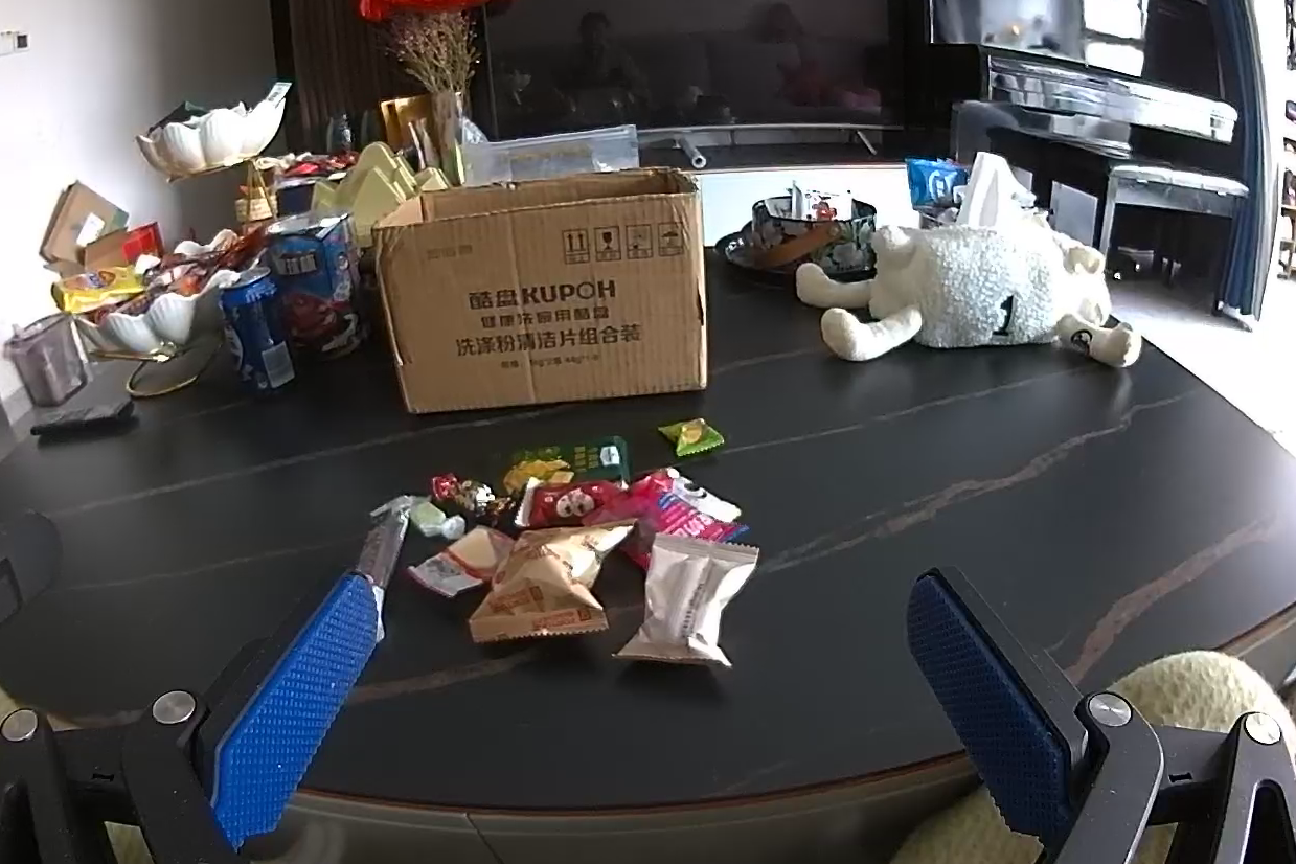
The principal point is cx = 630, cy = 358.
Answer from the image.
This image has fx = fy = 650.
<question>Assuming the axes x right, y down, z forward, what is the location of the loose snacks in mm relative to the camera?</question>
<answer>[-24, 81, 299]</answer>
